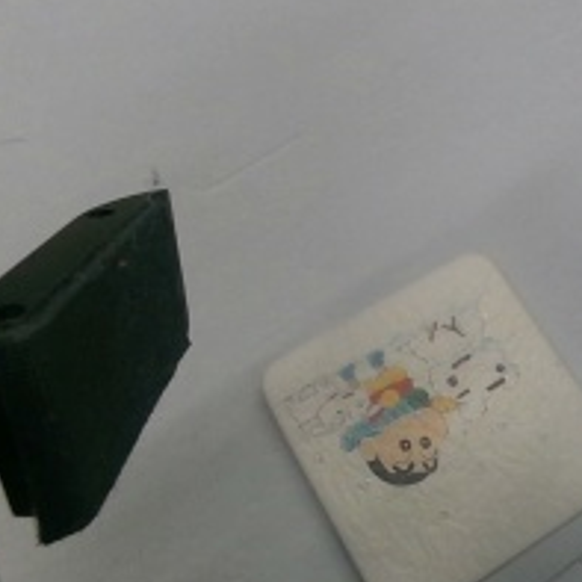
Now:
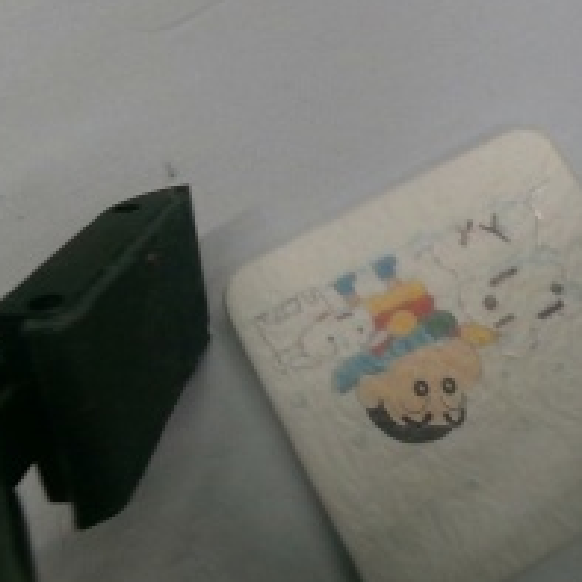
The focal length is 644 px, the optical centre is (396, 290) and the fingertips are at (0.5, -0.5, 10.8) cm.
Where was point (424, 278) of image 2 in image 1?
[404, 365]
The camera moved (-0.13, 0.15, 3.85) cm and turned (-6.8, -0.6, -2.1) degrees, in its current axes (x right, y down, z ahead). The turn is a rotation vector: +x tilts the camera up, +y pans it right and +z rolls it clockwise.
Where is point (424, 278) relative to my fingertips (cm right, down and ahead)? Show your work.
Match in image 1: (404, 365)
Lens distortion: small
Without the rotation = (404, 365) rotated by (6.8, 0.6, 2.1) degrees = (409, 289)
Disparity in x = 409 - 424 = -15 px
Pixels from centre = 409 - 396 = 13 px
Depth = (focal length × move right - pixels from centre × move ahead) / disparity = (644 × (-0.13) - 13 × 3.85) / (-15) = (-83.72 - 50.05) / (-15) = -133.77 / (-15) = 8.9 cm
Right of the camera = (x - centre x) × depth / focal length = (424 - 396) × 8.9 / 644 = 0.4 cm
Down from the camera = (y - centre y) × depth / focal length = (278 - 290) × 8.9 / 644 = -0.2 cm
From the fingertips = (right, down, depth) - fingertips = (0.4, -0.2, 8.9) - (0.5, -0.5, 10.8) = (-0.1, 0.3, -1.9) cm
Between the fingers? yes
